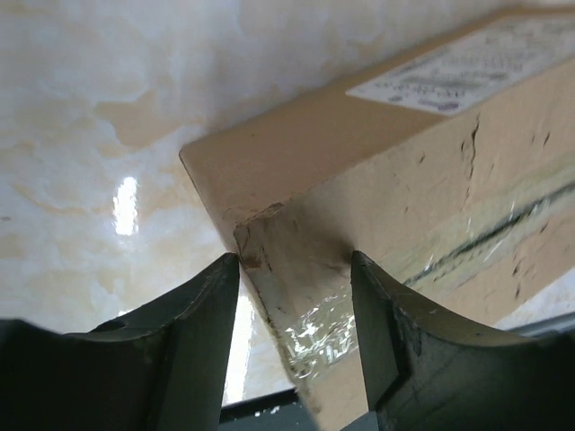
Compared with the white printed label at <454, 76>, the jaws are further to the left in the image.
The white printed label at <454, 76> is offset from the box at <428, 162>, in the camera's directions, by 1.0 in to the right, 1.9 in up and 1.3 in forward.
